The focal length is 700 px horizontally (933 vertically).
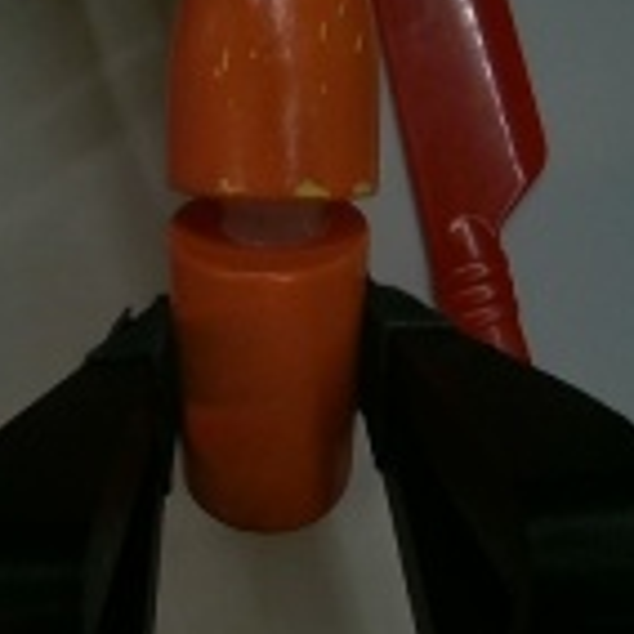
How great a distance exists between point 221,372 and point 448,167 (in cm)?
11.7

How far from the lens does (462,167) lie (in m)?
0.21

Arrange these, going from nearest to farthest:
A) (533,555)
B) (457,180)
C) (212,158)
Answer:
(533,555), (212,158), (457,180)

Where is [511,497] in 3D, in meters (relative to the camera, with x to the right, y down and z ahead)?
(0.021, 0.015, 0.081)

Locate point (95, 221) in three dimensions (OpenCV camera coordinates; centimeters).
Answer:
(-7.2, -2.3, 22.2)

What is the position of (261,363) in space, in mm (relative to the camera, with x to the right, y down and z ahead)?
(-9, 6, 113)

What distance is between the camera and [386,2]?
21.3 centimetres

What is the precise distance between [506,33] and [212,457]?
5.63 inches

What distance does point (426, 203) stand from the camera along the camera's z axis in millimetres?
211

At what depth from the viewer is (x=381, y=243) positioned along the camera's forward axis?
214 mm

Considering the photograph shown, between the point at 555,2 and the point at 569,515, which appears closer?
the point at 569,515

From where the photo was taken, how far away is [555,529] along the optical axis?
0.252 feet

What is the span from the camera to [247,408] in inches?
4.55

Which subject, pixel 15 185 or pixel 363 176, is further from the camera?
pixel 15 185

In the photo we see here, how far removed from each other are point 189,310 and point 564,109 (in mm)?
144

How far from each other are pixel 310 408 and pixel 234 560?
10.9 cm

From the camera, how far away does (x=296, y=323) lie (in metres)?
0.11

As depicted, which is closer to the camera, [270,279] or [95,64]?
[270,279]

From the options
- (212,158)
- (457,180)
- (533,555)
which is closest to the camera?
(533,555)

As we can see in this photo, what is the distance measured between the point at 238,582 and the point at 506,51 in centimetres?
14.3

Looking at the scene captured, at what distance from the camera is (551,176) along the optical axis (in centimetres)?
21.3

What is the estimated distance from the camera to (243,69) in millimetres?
105
